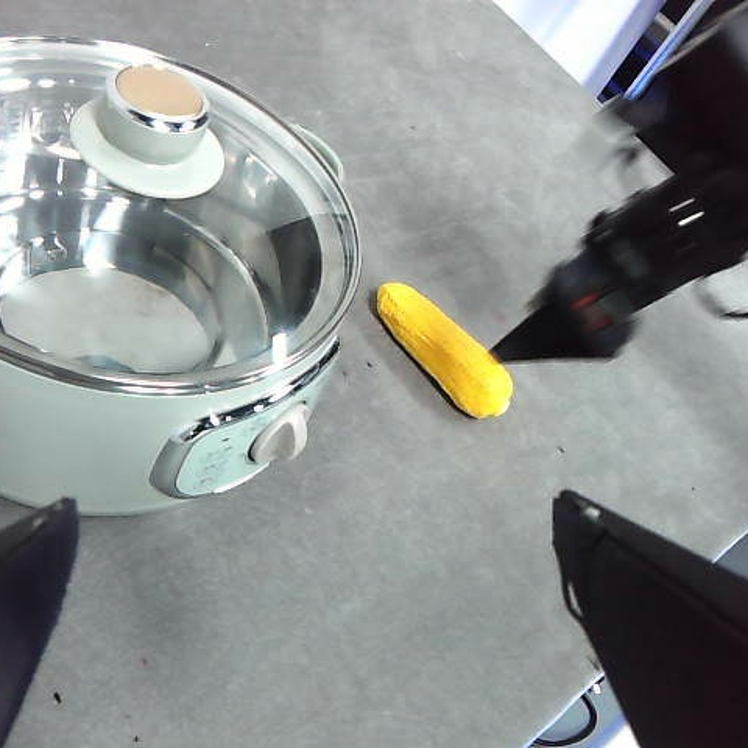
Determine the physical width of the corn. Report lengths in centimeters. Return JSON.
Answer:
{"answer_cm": 4.1}
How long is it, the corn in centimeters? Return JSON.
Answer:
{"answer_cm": 13.6}
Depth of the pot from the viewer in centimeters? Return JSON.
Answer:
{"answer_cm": 47.2}
